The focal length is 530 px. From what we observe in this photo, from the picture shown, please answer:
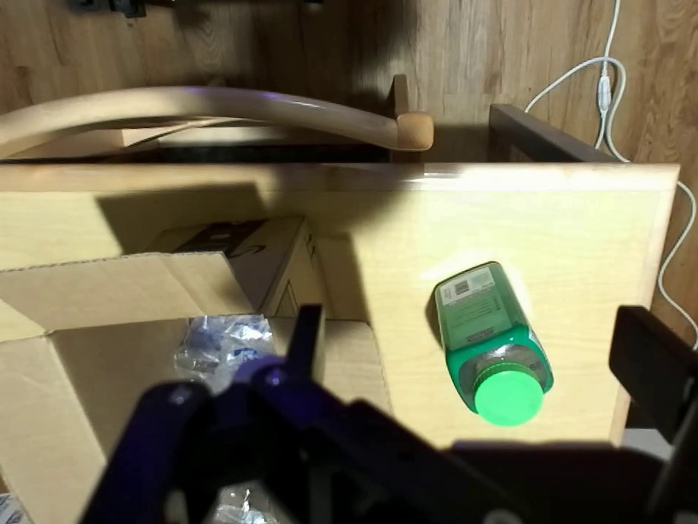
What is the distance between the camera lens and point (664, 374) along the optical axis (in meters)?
0.129

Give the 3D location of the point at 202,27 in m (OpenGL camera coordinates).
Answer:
(-0.349, 0.560, -1.289)

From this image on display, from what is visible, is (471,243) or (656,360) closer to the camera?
(656,360)

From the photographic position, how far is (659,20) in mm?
1231

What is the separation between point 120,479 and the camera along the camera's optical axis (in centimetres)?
8.7

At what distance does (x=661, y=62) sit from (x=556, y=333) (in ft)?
3.191

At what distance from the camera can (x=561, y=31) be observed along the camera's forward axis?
1244mm

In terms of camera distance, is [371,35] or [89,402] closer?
[89,402]

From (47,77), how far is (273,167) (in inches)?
42.23

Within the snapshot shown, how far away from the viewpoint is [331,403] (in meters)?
0.100

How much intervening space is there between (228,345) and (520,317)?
12.38 inches

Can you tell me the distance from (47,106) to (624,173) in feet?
1.878

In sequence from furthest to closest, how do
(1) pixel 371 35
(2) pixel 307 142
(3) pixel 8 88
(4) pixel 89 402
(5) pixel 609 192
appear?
(3) pixel 8 88 > (1) pixel 371 35 > (2) pixel 307 142 > (5) pixel 609 192 > (4) pixel 89 402

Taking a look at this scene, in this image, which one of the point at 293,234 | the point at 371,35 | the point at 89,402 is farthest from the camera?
the point at 371,35

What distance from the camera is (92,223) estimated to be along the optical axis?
63.3cm

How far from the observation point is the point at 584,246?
605mm

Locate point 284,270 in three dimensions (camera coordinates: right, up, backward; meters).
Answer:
(-0.054, -0.007, -0.450)

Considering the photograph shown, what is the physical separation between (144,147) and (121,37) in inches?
27.07

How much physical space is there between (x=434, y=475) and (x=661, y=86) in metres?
1.495

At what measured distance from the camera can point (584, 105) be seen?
1.302m

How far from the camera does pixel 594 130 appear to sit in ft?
4.340

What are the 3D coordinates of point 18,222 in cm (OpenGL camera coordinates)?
(-38.7, 4.6, -63.9)

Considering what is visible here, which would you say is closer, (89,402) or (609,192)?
(89,402)
